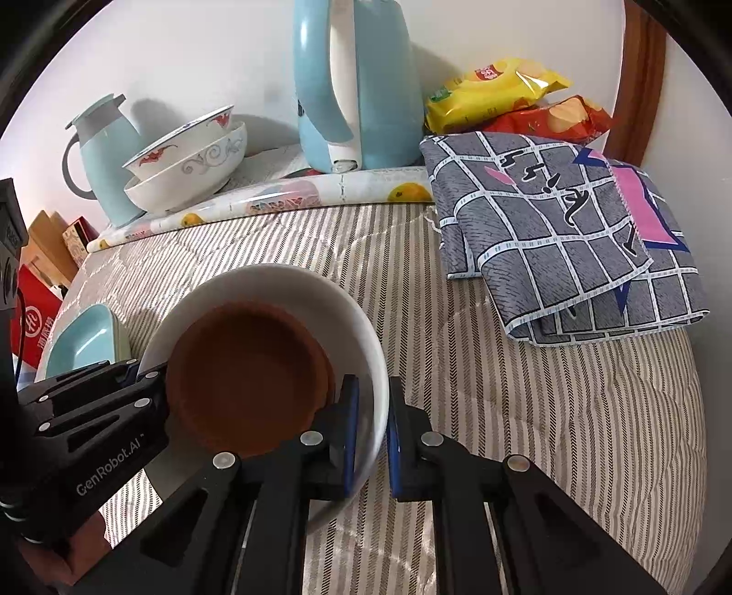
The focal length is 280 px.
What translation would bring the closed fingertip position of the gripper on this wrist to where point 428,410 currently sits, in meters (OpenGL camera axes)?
(0.032, -0.020, -0.025)

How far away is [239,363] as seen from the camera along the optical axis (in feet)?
0.403

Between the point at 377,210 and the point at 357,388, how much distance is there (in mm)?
192

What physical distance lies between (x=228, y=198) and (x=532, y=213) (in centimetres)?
28.6

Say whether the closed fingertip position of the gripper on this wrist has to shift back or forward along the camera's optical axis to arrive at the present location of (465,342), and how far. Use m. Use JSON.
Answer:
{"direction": "forward", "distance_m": 0.045}

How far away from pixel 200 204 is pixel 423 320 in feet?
0.916

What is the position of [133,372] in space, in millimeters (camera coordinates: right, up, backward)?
(-124, -31, -105)

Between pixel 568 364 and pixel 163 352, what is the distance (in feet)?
0.803

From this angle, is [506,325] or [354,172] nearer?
[506,325]

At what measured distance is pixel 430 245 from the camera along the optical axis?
0.223 metres

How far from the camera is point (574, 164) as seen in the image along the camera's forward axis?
0.554ft

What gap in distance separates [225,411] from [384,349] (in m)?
0.103

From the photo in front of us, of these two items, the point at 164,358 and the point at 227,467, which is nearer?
the point at 227,467

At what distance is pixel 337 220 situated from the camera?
0.825ft

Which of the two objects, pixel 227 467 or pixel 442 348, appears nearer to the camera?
pixel 227 467

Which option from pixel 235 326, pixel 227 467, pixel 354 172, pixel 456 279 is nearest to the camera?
pixel 227 467

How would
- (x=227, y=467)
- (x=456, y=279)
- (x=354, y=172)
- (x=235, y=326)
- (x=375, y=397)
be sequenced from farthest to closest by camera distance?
(x=354, y=172) → (x=456, y=279) → (x=235, y=326) → (x=375, y=397) → (x=227, y=467)

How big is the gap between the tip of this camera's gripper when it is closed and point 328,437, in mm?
52

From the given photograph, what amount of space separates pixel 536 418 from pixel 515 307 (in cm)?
7.3

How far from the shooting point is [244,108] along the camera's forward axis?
324 mm

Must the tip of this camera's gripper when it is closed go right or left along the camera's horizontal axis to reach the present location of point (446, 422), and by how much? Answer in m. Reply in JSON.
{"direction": "right", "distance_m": 0.042}

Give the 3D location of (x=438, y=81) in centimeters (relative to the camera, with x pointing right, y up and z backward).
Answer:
(9.3, 32.4, -28.8)

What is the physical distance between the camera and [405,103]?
222 mm

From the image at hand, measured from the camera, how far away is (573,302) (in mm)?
143

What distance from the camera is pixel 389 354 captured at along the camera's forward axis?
0.176 meters

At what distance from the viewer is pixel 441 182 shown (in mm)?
184

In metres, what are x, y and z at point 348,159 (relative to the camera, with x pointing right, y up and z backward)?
(-0.023, 0.150, -0.247)
